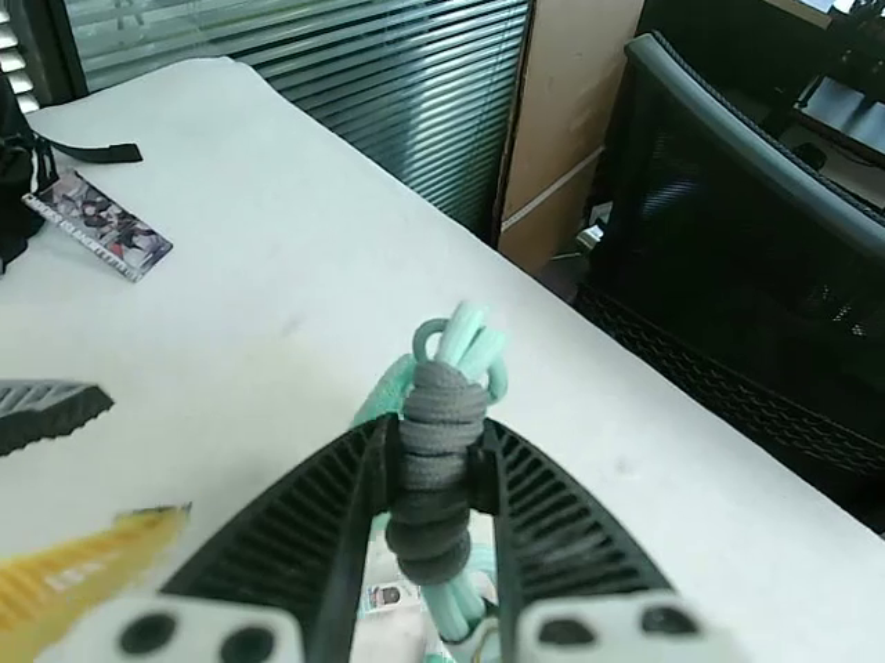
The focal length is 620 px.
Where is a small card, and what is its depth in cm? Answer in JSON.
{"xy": [98, 220], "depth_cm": 49.5}
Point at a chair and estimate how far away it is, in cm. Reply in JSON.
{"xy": [748, 250], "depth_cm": 52.0}
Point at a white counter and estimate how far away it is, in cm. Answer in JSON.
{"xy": [206, 276], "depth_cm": 50.9}
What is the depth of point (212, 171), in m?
0.584
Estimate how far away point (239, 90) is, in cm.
66.4
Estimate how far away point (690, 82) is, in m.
0.473
